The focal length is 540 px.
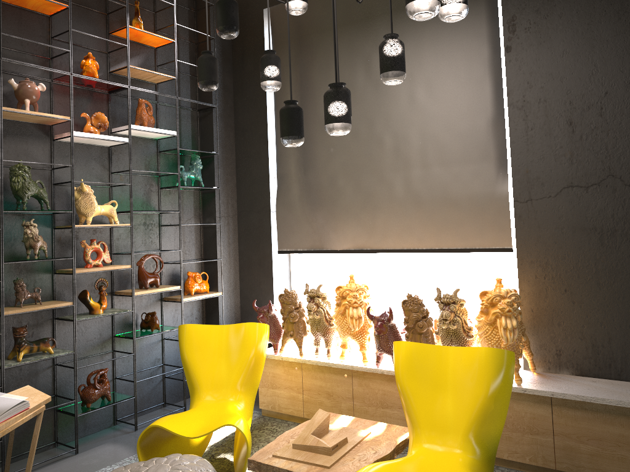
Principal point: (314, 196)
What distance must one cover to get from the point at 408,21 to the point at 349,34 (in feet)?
1.84

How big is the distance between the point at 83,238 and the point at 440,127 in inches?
116

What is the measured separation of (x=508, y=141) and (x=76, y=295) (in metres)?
3.56

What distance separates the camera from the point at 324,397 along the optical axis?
4104mm

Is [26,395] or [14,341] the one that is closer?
[26,395]

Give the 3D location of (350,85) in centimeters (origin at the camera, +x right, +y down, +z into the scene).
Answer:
(31, -97, 475)

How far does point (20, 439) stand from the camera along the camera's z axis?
12.5ft

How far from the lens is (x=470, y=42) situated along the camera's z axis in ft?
13.6

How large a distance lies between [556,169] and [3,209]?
143 inches

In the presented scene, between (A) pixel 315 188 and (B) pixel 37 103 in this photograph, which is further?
(A) pixel 315 188

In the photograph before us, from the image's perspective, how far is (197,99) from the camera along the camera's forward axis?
5382 millimetres

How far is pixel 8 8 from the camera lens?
3.93 m

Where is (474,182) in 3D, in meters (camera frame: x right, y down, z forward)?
(1.20, -0.11, 4.10)

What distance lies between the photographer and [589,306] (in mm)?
3444

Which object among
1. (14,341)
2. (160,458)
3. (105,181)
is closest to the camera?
(160,458)

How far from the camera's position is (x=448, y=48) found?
4249 millimetres

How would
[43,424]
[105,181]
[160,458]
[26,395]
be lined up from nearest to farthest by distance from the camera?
[160,458] → [26,395] → [43,424] → [105,181]

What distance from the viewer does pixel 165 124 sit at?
504cm

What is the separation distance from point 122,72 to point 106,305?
194 centimetres

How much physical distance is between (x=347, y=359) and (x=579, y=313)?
1651 millimetres

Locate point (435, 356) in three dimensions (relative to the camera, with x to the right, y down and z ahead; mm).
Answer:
(652, 864, 2934)

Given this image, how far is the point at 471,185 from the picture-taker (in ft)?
13.5

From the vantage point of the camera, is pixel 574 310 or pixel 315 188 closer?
pixel 574 310
